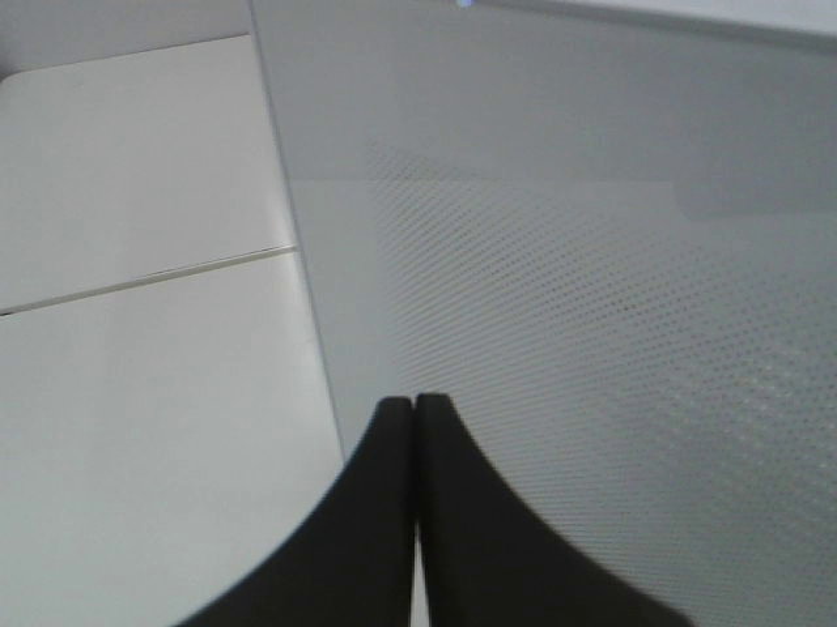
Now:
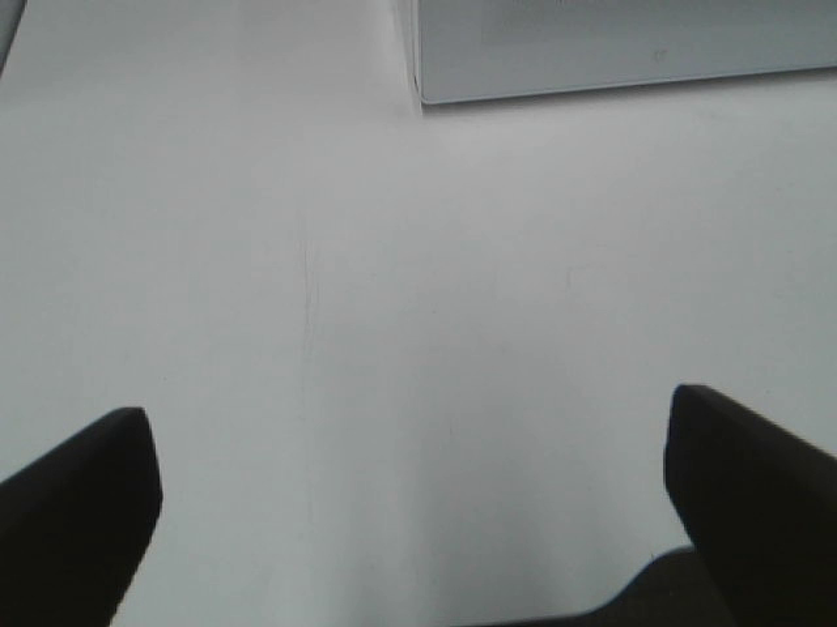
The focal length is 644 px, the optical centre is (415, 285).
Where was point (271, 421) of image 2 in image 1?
out of view
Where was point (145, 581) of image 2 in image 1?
out of view
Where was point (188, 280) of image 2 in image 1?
out of view
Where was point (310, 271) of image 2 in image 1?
out of view
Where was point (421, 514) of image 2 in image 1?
out of view
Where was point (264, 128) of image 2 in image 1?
[128, 568]
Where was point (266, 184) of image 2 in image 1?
out of view
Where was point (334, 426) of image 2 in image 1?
out of view
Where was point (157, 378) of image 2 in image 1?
out of view
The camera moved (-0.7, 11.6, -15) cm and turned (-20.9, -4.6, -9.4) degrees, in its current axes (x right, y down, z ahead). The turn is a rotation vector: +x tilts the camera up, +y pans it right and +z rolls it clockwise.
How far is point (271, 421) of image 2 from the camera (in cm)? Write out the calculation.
Same point in image 1: out of view, so can't triangulate
Estimated depth ≈ 38.5 cm
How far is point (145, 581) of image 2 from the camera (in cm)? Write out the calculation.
Same point in image 1: out of view, so can't triangulate
Estimated depth ≈ 34.0 cm
